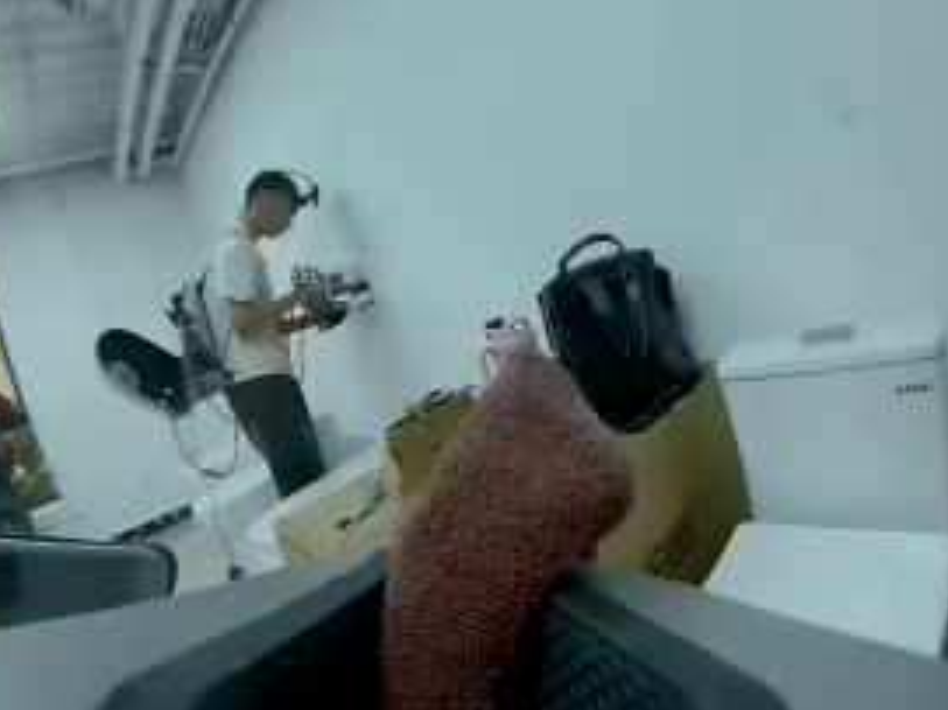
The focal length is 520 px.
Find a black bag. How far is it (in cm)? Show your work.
Location: (610, 313)
Endpoints: (567, 255), (674, 401)
Apparent size = sqrt((674 - 567)^2 + (401 - 255)^2) = 181 px
True size: about 35.0 cm
Depth = focal length * true size / apparent size = 520 * 35.0 / 181 = 100.6 cm
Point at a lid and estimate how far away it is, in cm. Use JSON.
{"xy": [834, 344], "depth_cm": 69.6}
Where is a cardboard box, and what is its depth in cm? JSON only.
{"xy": [687, 512], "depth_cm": 87.9}
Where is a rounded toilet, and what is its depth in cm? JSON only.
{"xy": [844, 424], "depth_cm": 68.6}
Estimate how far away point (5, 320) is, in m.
2.937
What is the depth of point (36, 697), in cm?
4.1
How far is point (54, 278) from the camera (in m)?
3.143
